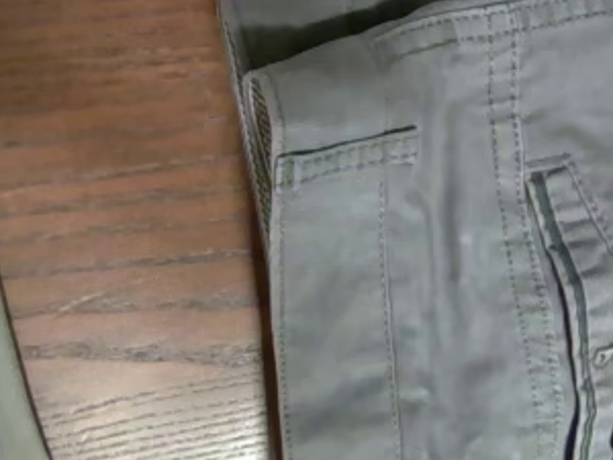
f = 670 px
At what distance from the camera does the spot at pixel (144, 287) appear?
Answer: 22cm.
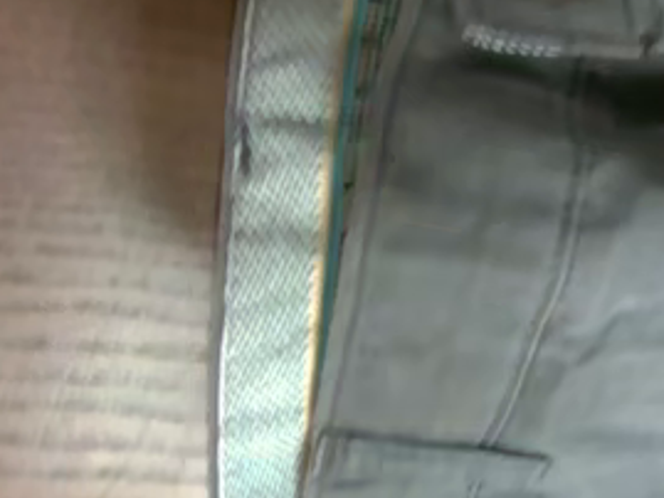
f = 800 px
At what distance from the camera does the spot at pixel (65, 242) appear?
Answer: 17cm.
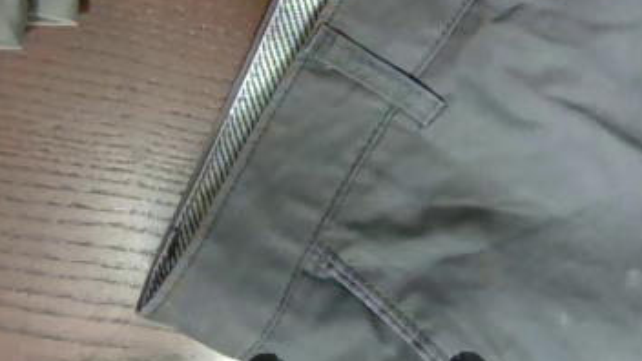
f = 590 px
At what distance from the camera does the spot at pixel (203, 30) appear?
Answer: 20cm.
